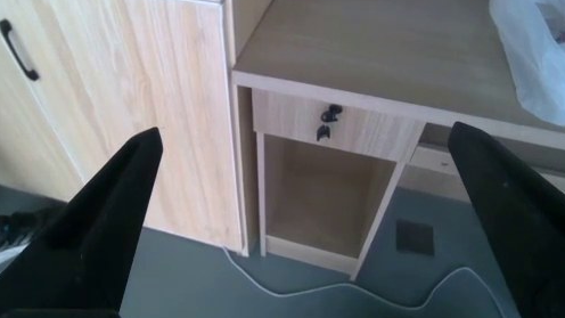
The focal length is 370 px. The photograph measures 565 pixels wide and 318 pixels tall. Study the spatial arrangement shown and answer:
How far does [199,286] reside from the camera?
925mm

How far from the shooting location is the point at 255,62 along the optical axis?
54.7 centimetres

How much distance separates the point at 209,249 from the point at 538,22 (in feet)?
2.725

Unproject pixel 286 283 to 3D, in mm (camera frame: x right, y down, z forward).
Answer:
(8, 310, 942)

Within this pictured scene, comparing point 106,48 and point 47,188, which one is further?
point 47,188

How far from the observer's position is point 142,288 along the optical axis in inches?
35.91

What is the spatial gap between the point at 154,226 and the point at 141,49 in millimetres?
525

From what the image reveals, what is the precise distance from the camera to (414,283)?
3.145 feet

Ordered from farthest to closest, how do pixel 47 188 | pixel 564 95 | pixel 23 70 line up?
pixel 47 188 > pixel 23 70 > pixel 564 95

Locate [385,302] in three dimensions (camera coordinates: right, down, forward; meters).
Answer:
(0.250, 0.350, 0.929)

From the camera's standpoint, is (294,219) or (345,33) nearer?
(345,33)

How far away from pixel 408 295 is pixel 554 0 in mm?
688

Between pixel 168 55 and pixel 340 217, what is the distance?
1.942ft

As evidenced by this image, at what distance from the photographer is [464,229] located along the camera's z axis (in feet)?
3.437

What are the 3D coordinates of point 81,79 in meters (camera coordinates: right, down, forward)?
(-0.337, -0.134, 0.611)

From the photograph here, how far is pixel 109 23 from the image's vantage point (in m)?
0.519

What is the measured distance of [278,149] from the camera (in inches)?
30.93

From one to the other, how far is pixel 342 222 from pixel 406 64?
482 mm

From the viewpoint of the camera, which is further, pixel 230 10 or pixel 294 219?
pixel 294 219

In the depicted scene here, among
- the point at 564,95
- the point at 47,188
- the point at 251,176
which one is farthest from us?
the point at 47,188

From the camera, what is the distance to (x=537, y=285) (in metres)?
0.089

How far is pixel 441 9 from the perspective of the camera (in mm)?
662
